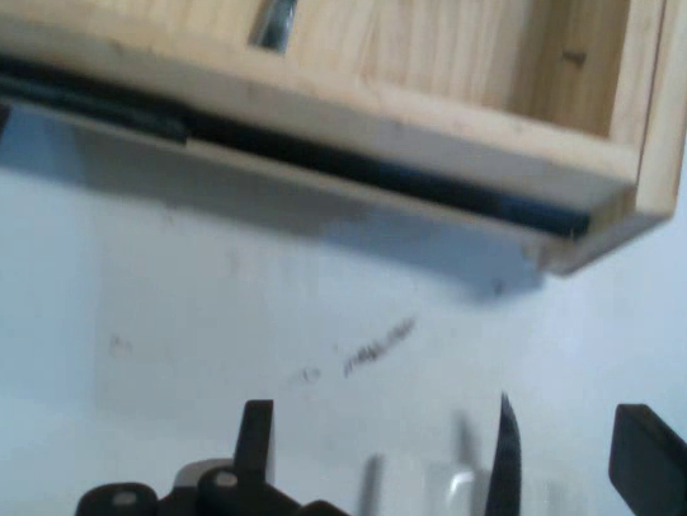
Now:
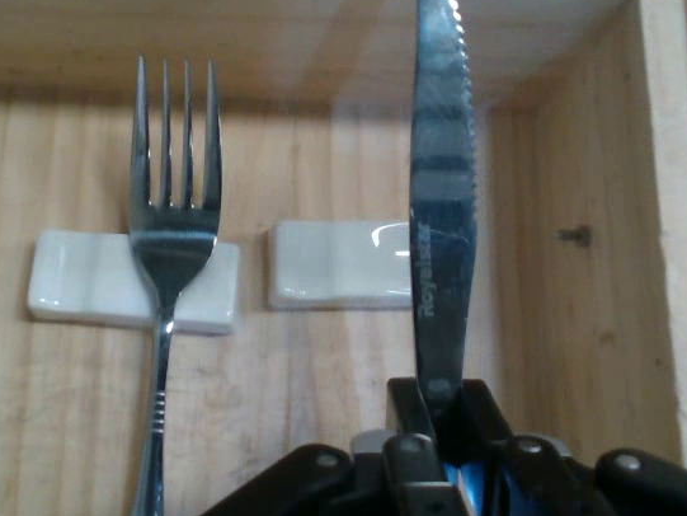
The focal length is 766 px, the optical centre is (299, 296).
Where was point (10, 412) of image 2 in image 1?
out of view
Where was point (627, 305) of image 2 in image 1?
out of view
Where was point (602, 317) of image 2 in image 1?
out of view
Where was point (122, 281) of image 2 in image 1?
out of view
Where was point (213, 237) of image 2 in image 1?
out of view
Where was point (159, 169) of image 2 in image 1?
out of view
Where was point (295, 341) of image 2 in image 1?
out of view
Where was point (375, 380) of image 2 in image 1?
out of view
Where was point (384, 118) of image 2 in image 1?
out of view
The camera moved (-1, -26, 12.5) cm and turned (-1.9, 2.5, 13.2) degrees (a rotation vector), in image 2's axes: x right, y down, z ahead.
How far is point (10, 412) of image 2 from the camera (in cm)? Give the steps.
Same point in image 1: out of view, so can't triangulate
Depth ≈ 28.7 cm
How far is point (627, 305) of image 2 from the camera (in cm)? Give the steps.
Same point in image 1: out of view, so can't triangulate
Depth ≈ 24.5 cm
